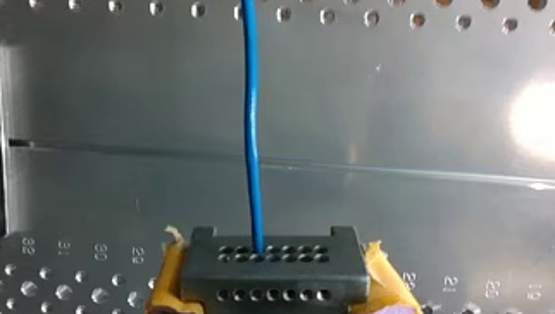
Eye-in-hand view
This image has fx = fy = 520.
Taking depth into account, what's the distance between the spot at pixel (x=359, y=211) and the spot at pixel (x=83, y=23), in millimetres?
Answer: About 162 millimetres apart.
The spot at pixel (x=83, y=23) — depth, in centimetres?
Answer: That's 25.3 centimetres.
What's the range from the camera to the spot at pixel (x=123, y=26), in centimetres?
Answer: Looks like 25.2 centimetres.
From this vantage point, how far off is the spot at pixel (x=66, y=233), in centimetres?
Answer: Maybe 27.1 centimetres.
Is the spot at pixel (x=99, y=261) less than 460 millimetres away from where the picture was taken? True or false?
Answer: true
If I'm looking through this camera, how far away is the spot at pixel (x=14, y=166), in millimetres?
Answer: 267 millimetres from the camera.
